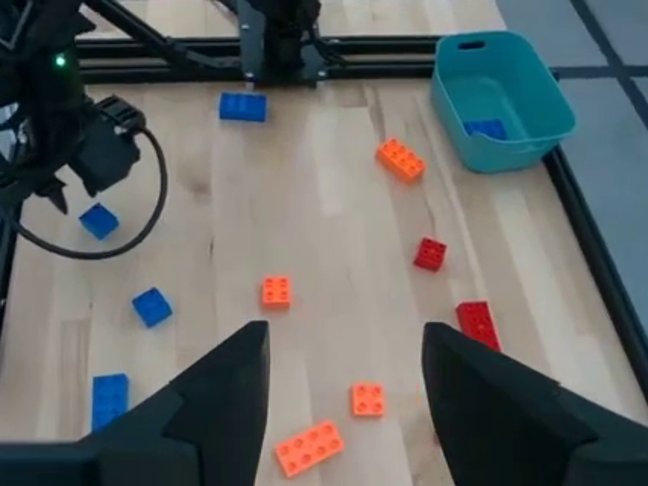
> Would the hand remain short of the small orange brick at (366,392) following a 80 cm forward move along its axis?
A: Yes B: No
B
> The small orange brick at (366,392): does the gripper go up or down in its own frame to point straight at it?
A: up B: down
B
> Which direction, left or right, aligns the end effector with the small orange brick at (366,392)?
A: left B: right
B
